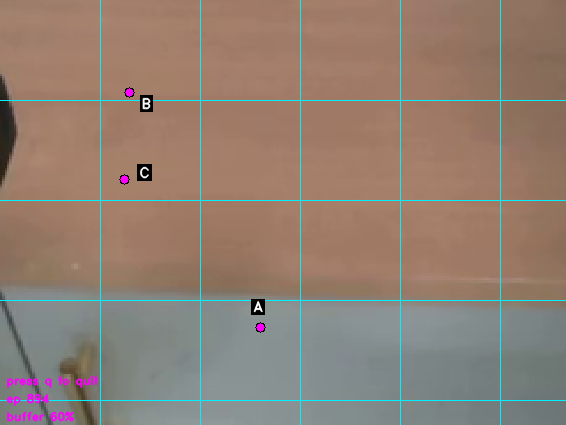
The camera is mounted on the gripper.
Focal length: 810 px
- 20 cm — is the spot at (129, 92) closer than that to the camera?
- no
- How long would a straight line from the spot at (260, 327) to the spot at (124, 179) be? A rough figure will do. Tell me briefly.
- I'd say 10 cm.
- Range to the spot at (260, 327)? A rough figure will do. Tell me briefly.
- Its depth is about 41 cm.
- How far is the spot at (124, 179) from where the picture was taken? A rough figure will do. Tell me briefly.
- Somewhere near 41 cm.
